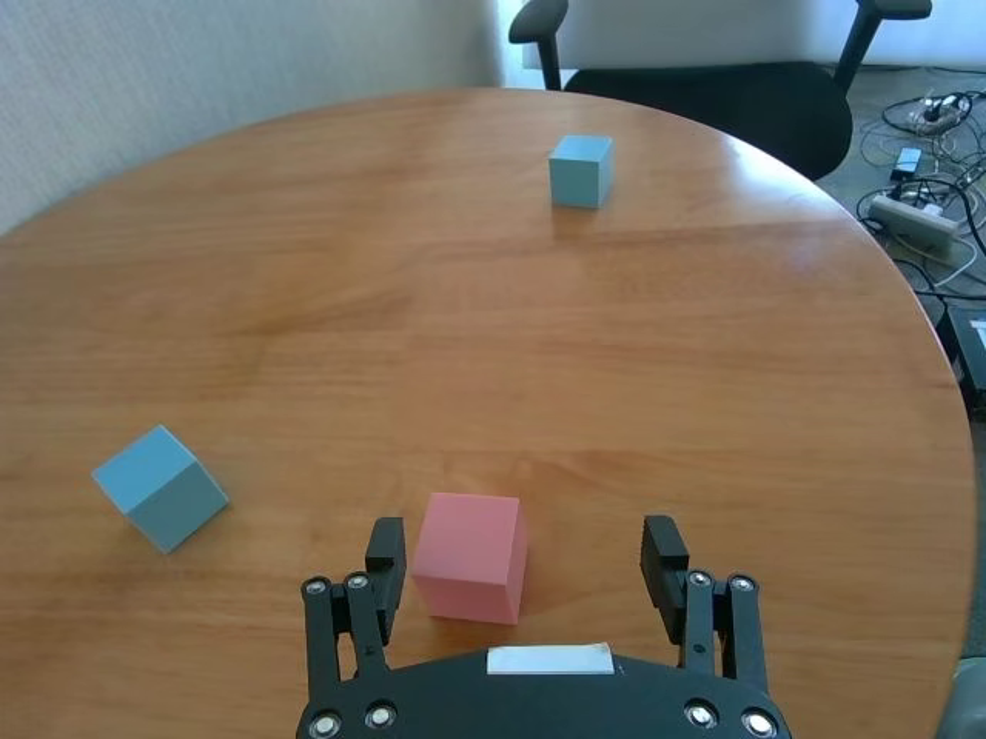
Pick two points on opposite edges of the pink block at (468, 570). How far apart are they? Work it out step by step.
Actual size ≈ 4.2 cm
Endpoints: (463, 620), (477, 494)
Size in pixels = √((477 - 463)² + (620 - 494)²) = 127 px
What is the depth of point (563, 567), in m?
0.210
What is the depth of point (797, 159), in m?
1.065
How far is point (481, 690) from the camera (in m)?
0.100
